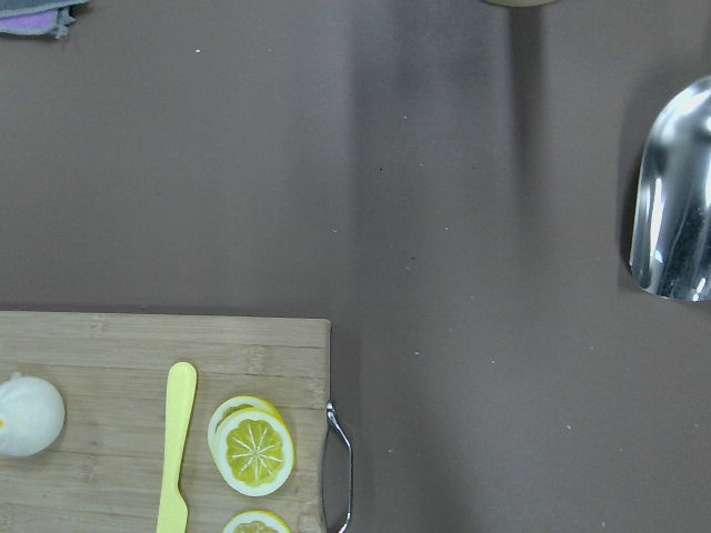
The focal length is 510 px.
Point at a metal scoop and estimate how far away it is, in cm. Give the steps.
Position in the image: (670, 258)
Edge pixels: (670, 101), (670, 298)
Size in pixels = 298 − 101 = 197 px
Real size ≈ 13.1 cm
Distance = focal length × real size ÷ size in pixels = 510 × 13.1 ÷ 197 = 33.9 cm
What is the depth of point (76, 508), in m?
0.40
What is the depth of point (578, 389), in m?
0.37
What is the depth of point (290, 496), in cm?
37.6
